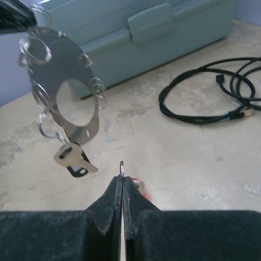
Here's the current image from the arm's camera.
Depth estimate for the toolbox at (152, 33), please. A rough figure will do.
=> Approx. 0.48 m
Out of pixel (175, 138) and pixel (137, 91), which one is the farther away?
=> Pixel (137, 91)
I need to know: is pixel (86, 88) over 0.4 m from the camera? Yes or no?
=> Yes
Measure pixel (32, 151) to the toolbox at (152, 33), straight line. A rough figure will do.
=> Approx. 0.34 m
I need to know which of pixel (32, 151) and pixel (177, 168) is farther from the camera.
=> Pixel (32, 151)
camera to pixel (230, 126) longer than camera to pixel (156, 65)? Yes or no?
=> No
How much distance lies between pixel (175, 138) and pixel (230, 126), point to point? A rough figure will do.
=> Approx. 0.09 m
